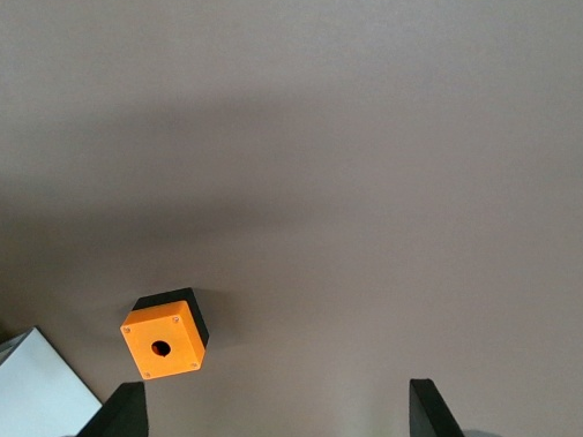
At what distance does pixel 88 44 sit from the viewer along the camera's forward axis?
0.46 m

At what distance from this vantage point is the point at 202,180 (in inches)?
20.09

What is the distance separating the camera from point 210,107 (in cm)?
48.2

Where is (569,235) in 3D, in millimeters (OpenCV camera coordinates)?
(338, 21, 527)

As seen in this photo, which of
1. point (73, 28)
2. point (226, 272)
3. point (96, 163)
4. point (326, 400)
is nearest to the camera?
point (73, 28)

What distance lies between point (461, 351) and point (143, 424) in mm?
531

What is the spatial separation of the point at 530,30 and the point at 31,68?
516mm

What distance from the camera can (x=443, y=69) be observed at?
0.46 m

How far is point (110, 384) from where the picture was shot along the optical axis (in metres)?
0.61

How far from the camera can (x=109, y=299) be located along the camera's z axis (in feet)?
1.86

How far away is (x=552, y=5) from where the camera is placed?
43.9 centimetres

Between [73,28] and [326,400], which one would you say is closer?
[73,28]

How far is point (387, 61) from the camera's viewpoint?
462 millimetres

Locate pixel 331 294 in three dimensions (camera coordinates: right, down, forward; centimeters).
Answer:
(5.1, 9.6, 56.0)

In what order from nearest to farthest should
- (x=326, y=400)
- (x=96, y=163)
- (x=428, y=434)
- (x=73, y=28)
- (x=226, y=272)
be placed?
(x=428, y=434) < (x=73, y=28) < (x=96, y=163) < (x=226, y=272) < (x=326, y=400)

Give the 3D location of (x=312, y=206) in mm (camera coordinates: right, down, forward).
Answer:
(24, -13, 520)

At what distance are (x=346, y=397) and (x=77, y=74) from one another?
1.709 ft

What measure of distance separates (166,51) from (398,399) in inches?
20.98

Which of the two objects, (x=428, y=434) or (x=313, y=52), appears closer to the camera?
(x=428, y=434)

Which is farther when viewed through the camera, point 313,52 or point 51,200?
point 51,200

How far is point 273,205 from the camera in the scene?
0.52 meters

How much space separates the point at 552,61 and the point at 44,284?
63.8 cm

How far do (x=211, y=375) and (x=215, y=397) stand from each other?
38 mm
